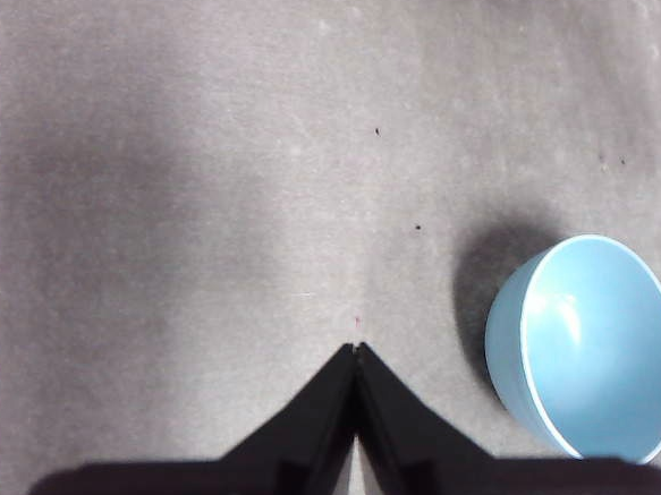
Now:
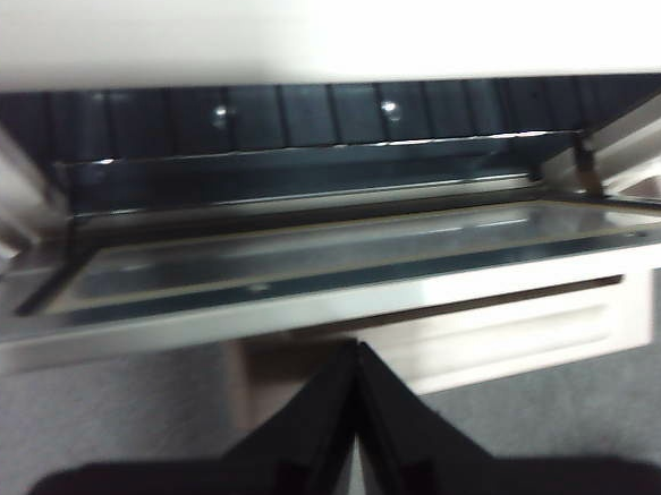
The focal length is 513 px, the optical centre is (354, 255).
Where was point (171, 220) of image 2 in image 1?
out of view
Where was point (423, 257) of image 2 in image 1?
out of view
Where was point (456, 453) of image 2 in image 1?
on the gripper
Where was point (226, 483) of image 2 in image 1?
on the gripper
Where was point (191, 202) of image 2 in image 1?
out of view
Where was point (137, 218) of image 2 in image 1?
out of view
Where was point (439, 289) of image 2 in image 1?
out of view
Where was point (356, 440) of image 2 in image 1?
on the gripper
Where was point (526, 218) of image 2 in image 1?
out of view
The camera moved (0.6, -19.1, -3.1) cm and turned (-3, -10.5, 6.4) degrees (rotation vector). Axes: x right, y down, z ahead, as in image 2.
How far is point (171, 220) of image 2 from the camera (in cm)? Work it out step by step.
Match in image 1: out of view, so can't triangulate
Depth by eye ~ 24.0 cm
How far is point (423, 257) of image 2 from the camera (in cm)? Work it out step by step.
Match in image 1: out of view, so can't triangulate
Depth by eye ~ 16.6 cm
